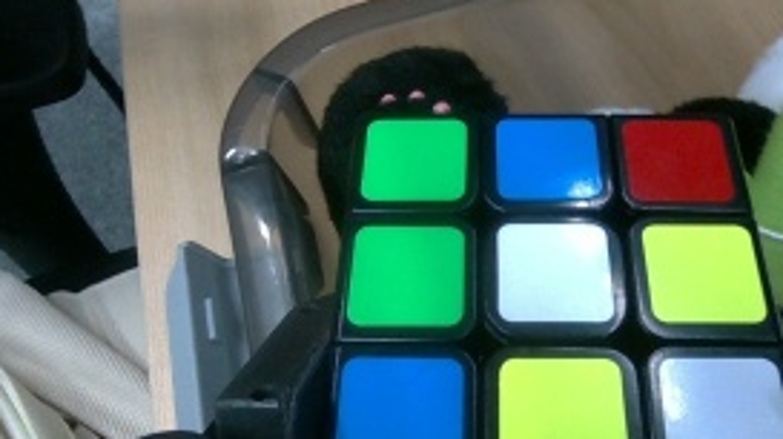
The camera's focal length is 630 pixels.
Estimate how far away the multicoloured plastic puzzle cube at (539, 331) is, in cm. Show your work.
Real span ≈ 5.7 cm
Edges: (337, 331), (778, 331)
Span in pixels = 778 − 337 = 441 px
Distance from the camera = focal length × real span ÷ span in pixels = 630 × 5.7 ÷ 441 = 8.1 cm
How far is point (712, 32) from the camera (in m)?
0.300
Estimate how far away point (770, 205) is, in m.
0.092
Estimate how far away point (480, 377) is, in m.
0.079
